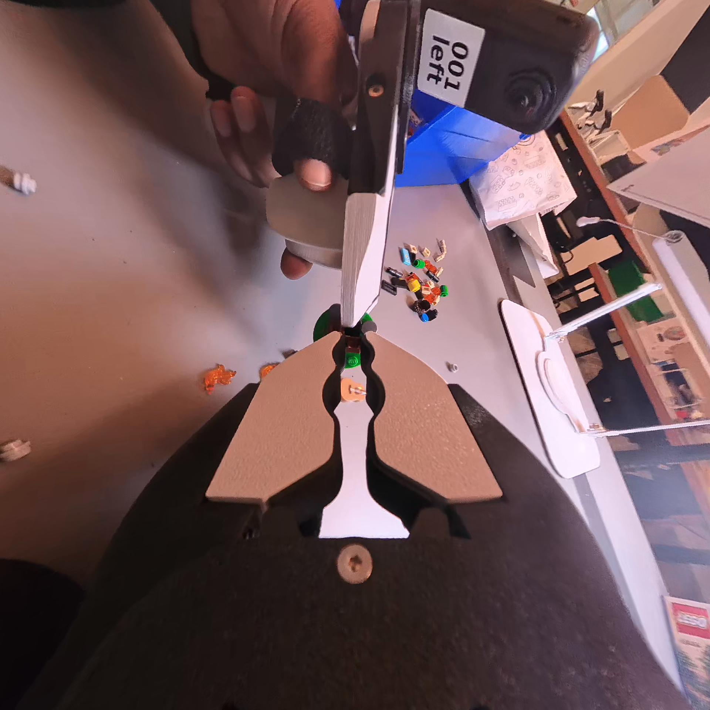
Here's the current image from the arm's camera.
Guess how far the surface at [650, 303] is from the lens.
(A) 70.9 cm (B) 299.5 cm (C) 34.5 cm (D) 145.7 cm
D
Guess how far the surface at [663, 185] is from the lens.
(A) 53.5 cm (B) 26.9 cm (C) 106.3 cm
B
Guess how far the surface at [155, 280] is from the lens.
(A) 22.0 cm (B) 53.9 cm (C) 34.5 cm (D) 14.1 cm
D
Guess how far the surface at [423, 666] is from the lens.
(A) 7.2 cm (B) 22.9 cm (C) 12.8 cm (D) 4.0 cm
D
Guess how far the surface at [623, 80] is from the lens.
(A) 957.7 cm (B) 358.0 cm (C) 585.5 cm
B
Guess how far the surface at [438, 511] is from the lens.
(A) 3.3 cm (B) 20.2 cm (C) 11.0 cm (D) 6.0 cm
D
